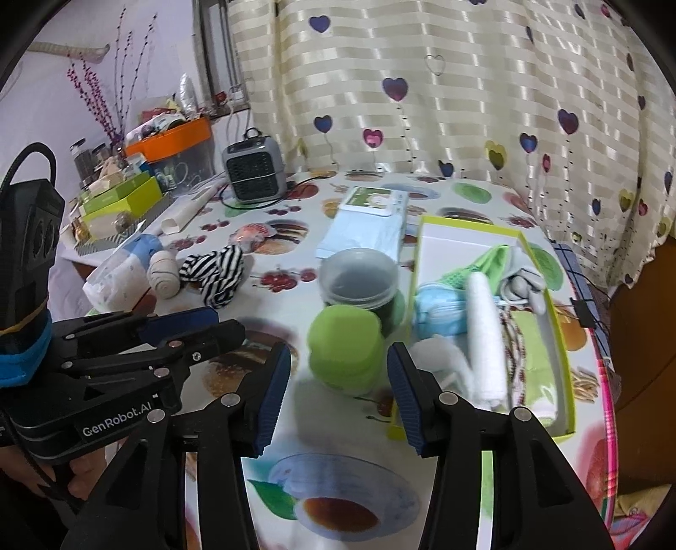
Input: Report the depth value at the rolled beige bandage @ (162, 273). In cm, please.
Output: 28.9 cm
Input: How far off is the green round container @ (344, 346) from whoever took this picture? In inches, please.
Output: 6.6 in
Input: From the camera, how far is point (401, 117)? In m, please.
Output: 0.527 m
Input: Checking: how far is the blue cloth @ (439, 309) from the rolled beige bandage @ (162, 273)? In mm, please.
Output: 330 mm
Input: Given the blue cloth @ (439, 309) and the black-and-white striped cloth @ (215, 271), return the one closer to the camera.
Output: the blue cloth
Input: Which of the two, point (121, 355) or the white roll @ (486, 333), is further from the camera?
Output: the white roll @ (486, 333)
